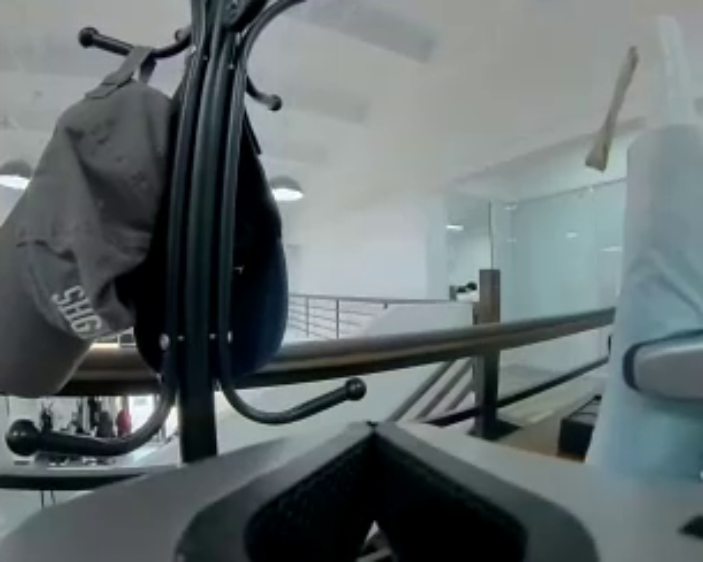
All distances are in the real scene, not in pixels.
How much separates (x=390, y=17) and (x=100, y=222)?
3610mm

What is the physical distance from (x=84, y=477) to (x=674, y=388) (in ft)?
2.631

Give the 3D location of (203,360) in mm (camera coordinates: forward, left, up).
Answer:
(264, 116, -64)

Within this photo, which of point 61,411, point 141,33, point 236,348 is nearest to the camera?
point 236,348

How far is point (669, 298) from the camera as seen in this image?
13.1 cm

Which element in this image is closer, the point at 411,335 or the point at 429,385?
the point at 411,335

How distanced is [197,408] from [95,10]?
13.704 feet

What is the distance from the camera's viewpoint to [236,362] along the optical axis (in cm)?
30.7

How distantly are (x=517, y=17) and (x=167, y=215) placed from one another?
340.3 centimetres

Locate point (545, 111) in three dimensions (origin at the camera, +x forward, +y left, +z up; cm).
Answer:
(222.0, -146.6, 126.8)

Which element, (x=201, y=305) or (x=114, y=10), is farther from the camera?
(x=114, y=10)

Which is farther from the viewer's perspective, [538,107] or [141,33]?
[141,33]

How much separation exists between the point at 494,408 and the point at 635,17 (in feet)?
8.720

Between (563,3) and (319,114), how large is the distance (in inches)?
126.50

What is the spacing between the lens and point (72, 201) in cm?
18.8

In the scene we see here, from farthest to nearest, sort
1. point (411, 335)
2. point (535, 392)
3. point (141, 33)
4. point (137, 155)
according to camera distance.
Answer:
point (141, 33) → point (535, 392) → point (411, 335) → point (137, 155)

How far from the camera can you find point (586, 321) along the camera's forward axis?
112.3 centimetres

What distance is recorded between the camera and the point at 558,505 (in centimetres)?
5.5

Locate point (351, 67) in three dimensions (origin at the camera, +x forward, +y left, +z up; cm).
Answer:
(356.2, 2.0, 244.9)

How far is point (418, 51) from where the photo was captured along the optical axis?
10.605 feet

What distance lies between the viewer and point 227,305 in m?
0.275

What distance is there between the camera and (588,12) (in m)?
1.790

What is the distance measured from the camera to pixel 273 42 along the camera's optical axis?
3134mm
